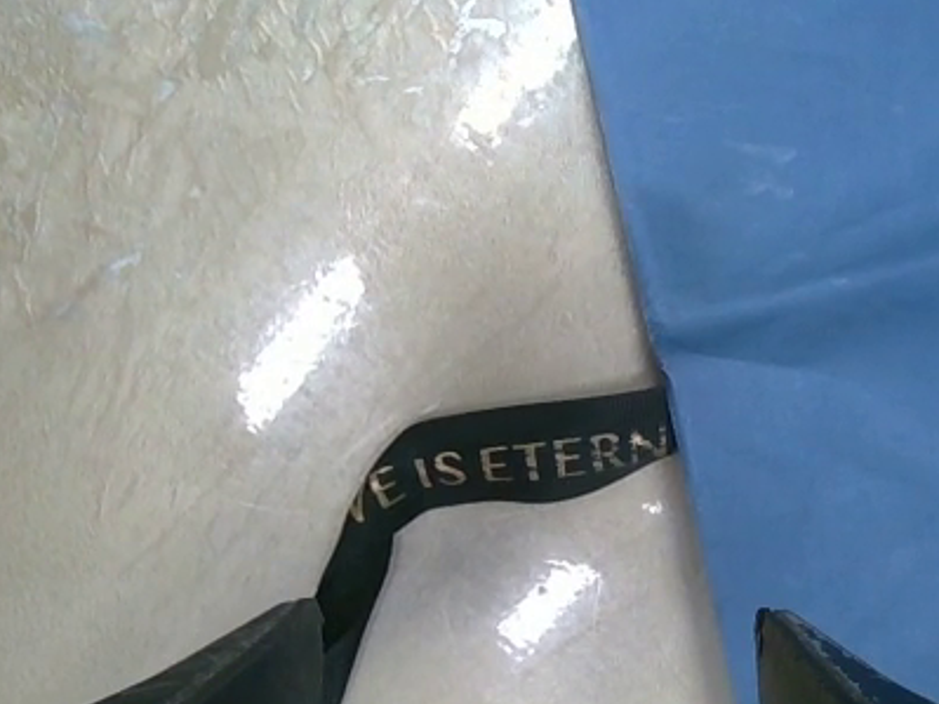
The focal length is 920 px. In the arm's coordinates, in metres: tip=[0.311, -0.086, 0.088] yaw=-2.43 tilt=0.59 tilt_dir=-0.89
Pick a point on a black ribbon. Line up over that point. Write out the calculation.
Black ribbon: pixel (504, 474)
Where the gripper would land: (541, 504)
Gap right in the image ≈ -0.008 m
Gap up in the image ≈ 0.007 m
Image right, in the arm's axes = (cos(yaw), sin(yaw)) = (cos(-2.43), sin(-2.43)) = (-0.757, -0.653)
Image up, in the arm's axes = (-sin(yaw), cos(yaw)) = (0.653, -0.757)
Move = gap right × image right + gap up × image up = -0.008 × (-0.757, -0.653) + 0.007 × (0.653, -0.757) = (0.011, 0.000) m
New position = tip + move = (0.311, -0.086) + (0.011, 0.000) = (0.322, -0.086) m
Length of the move = √(0.011² + 0.000²) = 0.011 m
Lined up before moving (within 0.02 m)? 0.011 < 0.02, so yes
